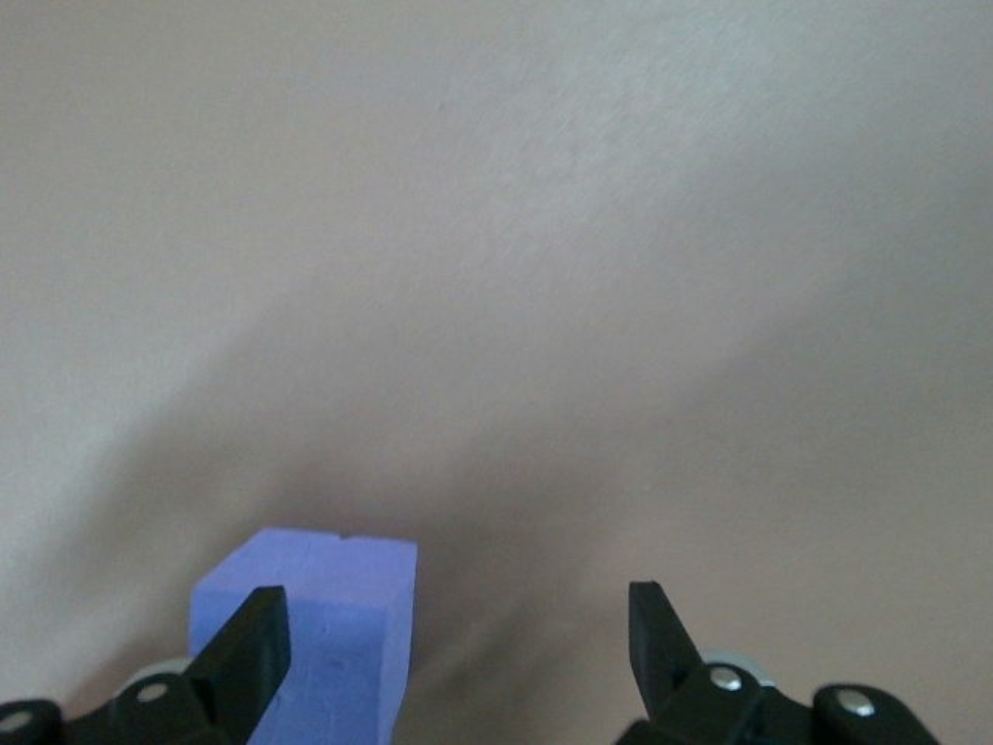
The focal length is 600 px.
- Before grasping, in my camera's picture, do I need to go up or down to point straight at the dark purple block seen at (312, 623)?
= down
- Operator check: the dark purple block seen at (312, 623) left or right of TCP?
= left
